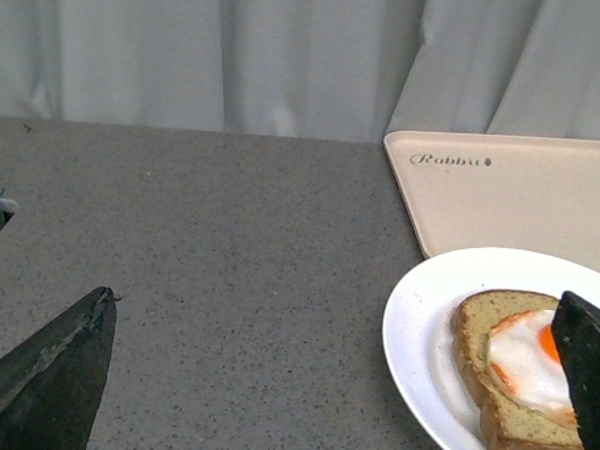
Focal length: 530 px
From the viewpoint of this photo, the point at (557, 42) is 0.605 m away.
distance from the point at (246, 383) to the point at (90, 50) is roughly 0.459 m
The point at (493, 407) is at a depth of 0.317 m.
